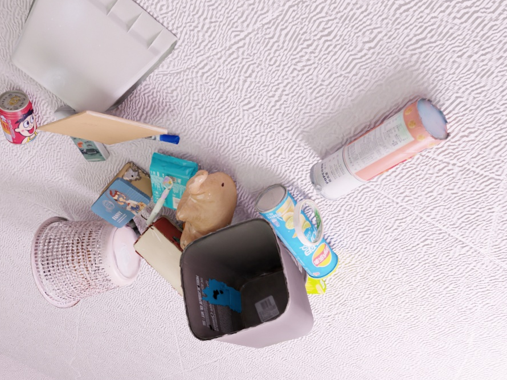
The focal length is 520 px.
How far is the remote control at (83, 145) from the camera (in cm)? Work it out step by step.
Opposite edges: (58, 107), (103, 161)
Physical span across the line of sight ≈ 14.0 cm
Span in the image = √((103 − 58)² + (161 − 107)²) = 70 px
Depth = focal length × physical span / span in the image = 520 × 14.0 / 70 = 104.0 cm
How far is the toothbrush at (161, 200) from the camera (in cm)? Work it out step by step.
Opposite edges: (168, 176), (148, 226)
Physical span across the line of sight ≈ 10.9 cm
Span in the image = √((168 − 148)² + (226 − 176)²) = 54 px
Depth = focal length × physical span / span in the image = 520 × 10.9 / 54 = 105.0 cm
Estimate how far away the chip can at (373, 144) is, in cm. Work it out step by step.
Opposite edges: (312, 185), (443, 113)
Physical span across the line of sight ≈ 22.8 cm
Span in the image = √((443 − 312)² + (185 − 113)²) = 149 px
Depth = focal length × physical span / span in the image = 520 × 22.8 / 149 = 79.6 cm
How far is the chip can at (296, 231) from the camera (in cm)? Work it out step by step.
Opposite edges: (268, 186), (335, 269)
Physical span across the line of sight ≈ 20.6 cm
Span in the image = √((335 − 268)² + (269 − 186)²) = 107 px
Depth = focal length × physical span / span in the image = 520 × 20.6 / 107 = 100.1 cm
